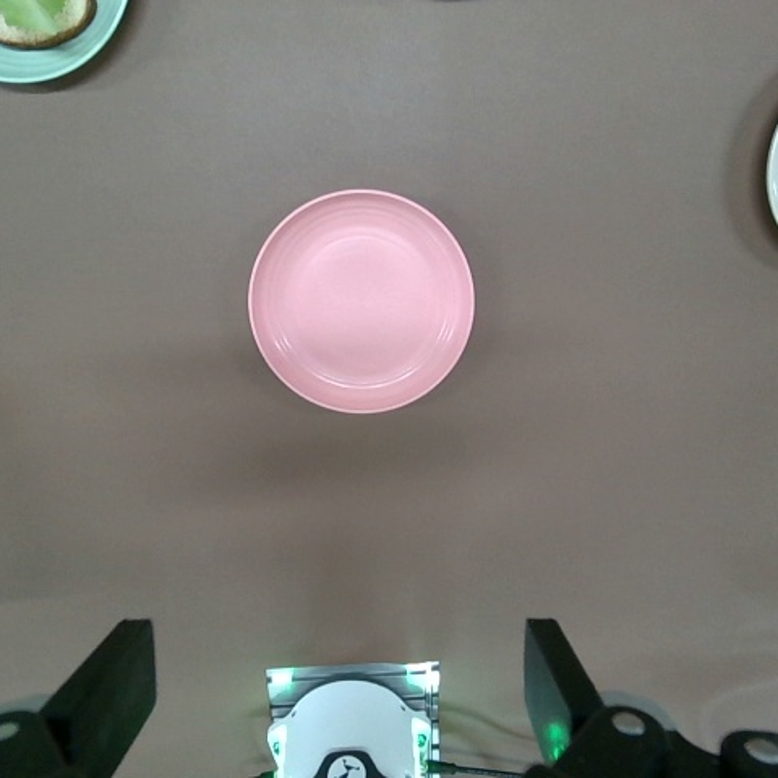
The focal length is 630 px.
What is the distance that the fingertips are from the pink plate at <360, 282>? 436mm.
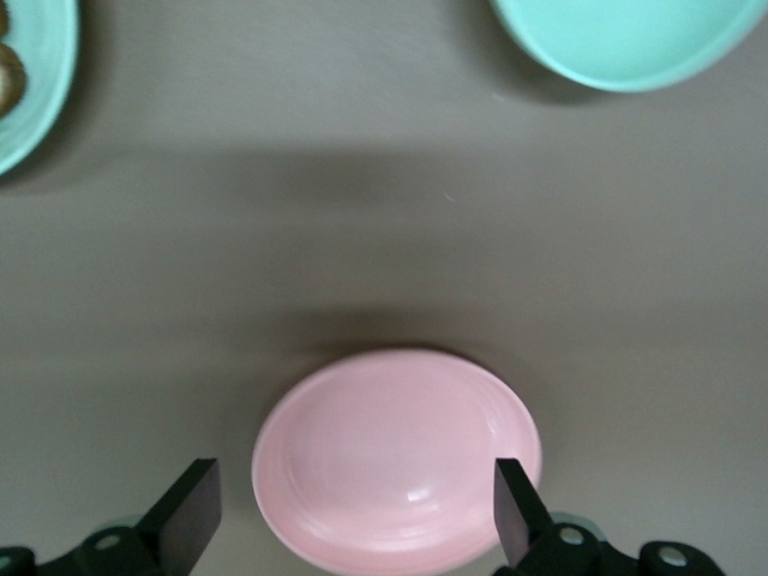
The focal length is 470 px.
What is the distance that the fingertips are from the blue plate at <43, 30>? 251mm.
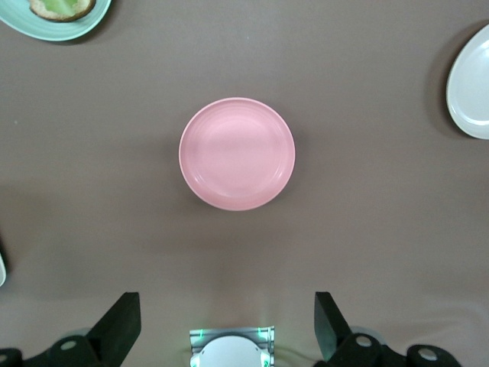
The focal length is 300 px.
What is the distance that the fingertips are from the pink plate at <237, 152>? 382mm.
